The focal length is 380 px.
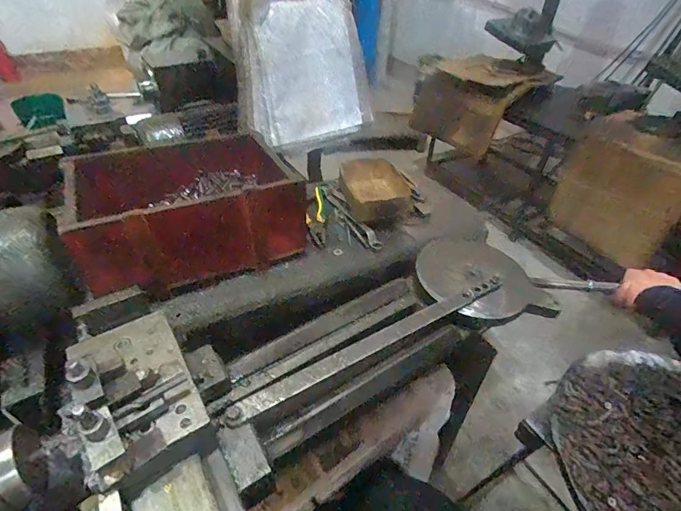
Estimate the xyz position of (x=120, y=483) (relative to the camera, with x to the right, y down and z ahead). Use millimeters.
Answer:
(-209, 216, 361)

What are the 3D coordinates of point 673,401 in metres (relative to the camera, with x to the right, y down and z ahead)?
(0.542, 0.238, 0.618)

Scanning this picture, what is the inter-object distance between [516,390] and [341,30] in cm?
137.2

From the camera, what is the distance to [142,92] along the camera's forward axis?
3.915 ft

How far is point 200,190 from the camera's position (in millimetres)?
761

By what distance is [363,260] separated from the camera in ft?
2.465

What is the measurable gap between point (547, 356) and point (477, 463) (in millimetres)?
541

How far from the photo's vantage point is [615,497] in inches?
21.09

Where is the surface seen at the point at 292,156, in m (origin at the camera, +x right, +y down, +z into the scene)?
(-0.113, -0.235, 0.898)

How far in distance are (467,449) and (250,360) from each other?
0.969 meters

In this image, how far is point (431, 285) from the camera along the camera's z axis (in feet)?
2.108

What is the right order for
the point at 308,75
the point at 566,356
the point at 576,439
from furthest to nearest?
the point at 566,356
the point at 308,75
the point at 576,439

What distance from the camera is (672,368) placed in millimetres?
666

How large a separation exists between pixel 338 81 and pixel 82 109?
2.535 feet

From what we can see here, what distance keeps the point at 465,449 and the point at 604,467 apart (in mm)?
704

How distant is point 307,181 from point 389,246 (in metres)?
0.275

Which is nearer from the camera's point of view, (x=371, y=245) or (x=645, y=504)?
(x=645, y=504)

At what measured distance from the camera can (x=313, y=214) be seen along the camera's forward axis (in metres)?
0.820

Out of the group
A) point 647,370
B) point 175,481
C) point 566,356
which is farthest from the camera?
point 566,356

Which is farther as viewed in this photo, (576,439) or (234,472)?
(576,439)

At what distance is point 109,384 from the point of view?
395mm

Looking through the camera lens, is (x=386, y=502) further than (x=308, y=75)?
No

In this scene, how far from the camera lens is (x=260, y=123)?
84.9cm
